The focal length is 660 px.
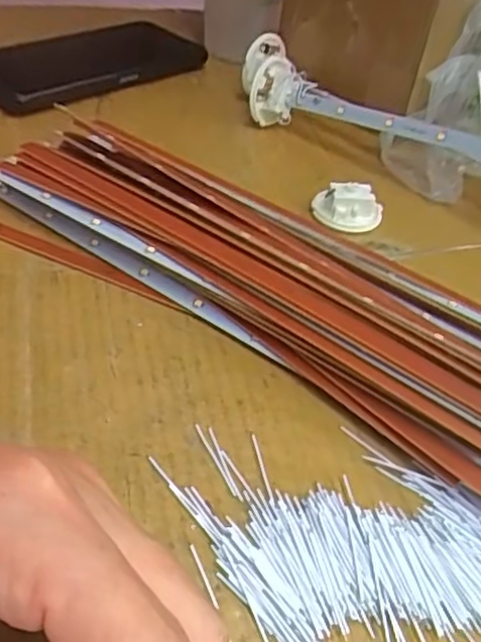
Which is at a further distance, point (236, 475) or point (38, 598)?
point (236, 475)

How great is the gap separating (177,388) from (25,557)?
153mm

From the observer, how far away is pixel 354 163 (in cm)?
44.3

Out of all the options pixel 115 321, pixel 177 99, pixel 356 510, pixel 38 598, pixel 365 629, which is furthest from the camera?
pixel 177 99

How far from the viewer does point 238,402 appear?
266 millimetres

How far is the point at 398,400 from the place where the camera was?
257 mm

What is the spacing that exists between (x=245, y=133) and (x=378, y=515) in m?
0.30

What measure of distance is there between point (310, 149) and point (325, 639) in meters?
0.33

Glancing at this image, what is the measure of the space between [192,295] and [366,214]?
121mm

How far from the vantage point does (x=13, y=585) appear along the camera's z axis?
0.385 feet

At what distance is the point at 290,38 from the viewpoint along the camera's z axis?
19.45 inches

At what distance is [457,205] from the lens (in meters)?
0.41

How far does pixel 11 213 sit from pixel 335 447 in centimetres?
21.2

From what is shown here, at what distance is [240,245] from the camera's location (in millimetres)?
305

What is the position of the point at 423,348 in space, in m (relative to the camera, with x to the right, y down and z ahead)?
(0.070, 0.012, 0.257)

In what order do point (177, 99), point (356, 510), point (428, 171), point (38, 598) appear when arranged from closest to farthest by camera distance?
point (38, 598), point (356, 510), point (428, 171), point (177, 99)

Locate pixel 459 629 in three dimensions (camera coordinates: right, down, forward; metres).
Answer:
(0.070, 0.097, 0.198)

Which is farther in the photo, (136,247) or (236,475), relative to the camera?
(136,247)

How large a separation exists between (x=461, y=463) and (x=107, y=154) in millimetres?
238

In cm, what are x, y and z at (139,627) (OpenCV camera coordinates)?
(-2.0, 6.1, 12.4)

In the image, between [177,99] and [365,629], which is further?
[177,99]

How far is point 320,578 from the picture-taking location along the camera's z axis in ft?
0.67

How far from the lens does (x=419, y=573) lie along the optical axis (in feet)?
0.69
